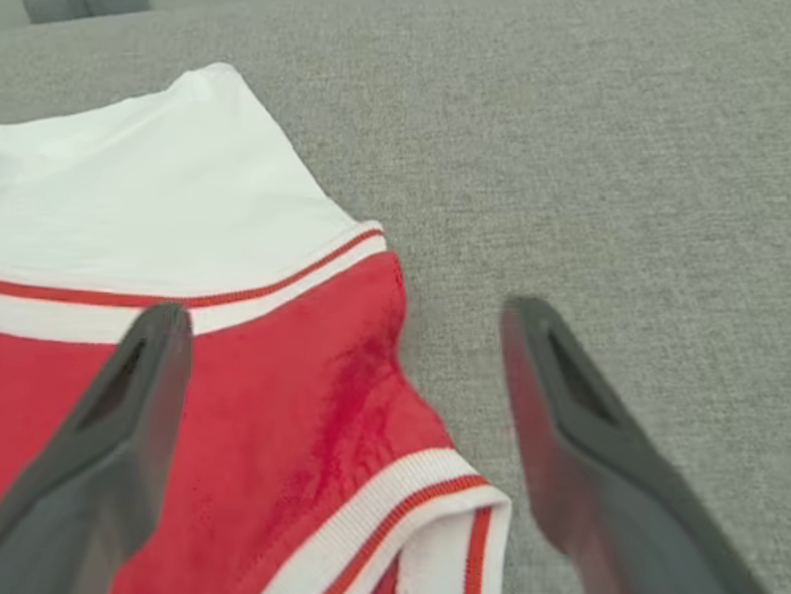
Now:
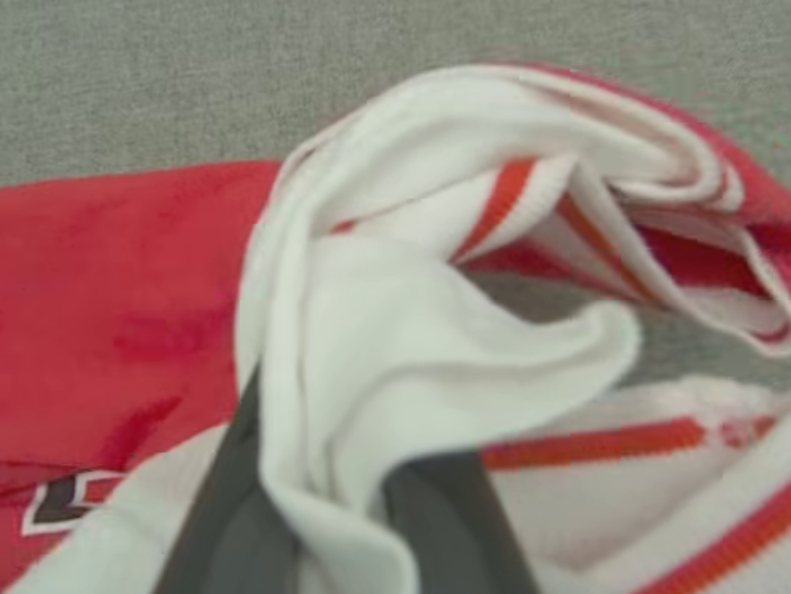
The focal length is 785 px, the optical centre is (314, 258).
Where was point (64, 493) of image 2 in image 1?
out of view
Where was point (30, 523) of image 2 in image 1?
out of view
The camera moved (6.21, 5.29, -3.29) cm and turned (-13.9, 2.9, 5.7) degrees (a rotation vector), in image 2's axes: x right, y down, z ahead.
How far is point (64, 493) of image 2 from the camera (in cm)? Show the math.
Same point in image 1: out of view, so can't triangulate
Estimated depth ≈ 17.3 cm
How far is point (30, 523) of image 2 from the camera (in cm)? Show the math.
Same point in image 1: out of view, so can't triangulate
Estimated depth ≈ 17.2 cm
